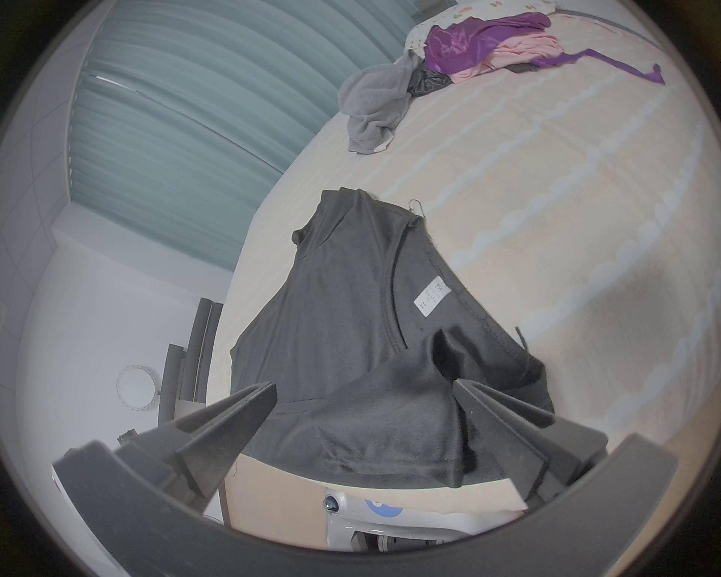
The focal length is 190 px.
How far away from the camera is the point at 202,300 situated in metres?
1.945

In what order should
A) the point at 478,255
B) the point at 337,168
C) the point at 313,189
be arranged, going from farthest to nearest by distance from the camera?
1. the point at 313,189
2. the point at 337,168
3. the point at 478,255

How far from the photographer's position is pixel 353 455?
13.6 centimetres

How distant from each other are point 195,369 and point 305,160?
221.9 centimetres

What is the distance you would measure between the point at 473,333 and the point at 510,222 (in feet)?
0.316

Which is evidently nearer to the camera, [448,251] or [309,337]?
[448,251]

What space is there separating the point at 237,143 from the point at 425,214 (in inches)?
67.75

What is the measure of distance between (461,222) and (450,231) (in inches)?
0.55

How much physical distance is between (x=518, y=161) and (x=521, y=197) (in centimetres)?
4.9

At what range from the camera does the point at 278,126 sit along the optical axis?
3.577 ft

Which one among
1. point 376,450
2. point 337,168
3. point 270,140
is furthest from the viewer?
point 270,140

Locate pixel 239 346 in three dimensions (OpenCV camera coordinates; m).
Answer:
(-0.332, 0.159, 0.472)

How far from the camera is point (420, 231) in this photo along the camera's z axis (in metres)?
0.191

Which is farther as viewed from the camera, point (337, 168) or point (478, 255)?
point (337, 168)

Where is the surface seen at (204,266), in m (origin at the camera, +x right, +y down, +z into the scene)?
(-2.075, -0.288, 2.145)

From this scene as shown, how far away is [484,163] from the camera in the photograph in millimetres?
161

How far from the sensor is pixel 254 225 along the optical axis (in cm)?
113.1

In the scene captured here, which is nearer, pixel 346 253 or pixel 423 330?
pixel 423 330

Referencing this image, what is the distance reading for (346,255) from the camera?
26.2 centimetres

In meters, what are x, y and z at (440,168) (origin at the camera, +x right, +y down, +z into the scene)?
(0.097, -0.145, 0.203)

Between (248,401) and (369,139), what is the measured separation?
39.5cm

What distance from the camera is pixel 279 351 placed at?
12.23 inches

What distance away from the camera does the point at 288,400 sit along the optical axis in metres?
0.249
